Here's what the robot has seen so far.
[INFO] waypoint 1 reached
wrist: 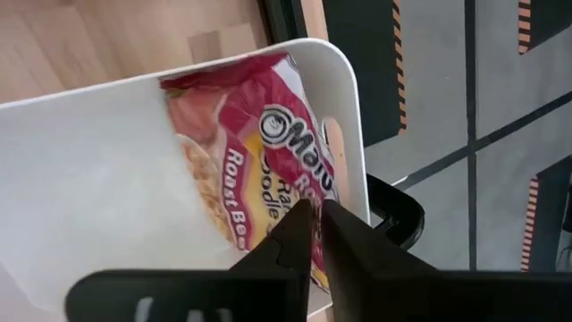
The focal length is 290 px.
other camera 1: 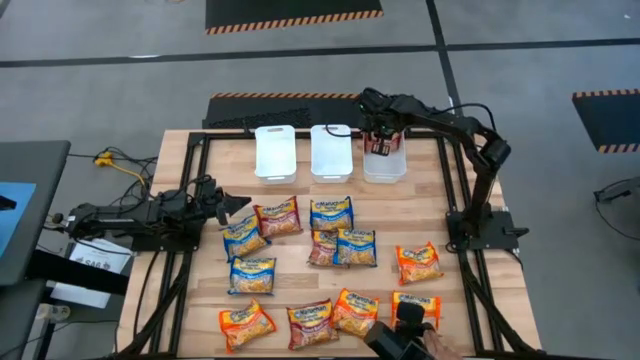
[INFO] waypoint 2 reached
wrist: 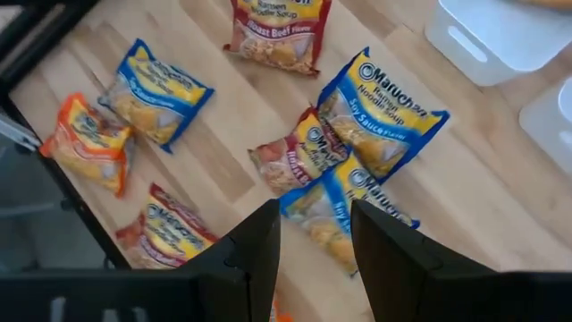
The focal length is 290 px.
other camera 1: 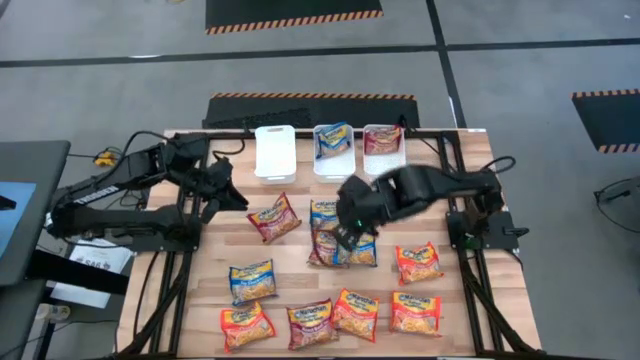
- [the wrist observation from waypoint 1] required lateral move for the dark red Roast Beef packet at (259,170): left
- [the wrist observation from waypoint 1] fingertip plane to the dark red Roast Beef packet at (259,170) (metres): 0.019
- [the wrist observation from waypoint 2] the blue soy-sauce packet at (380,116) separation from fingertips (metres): 0.268
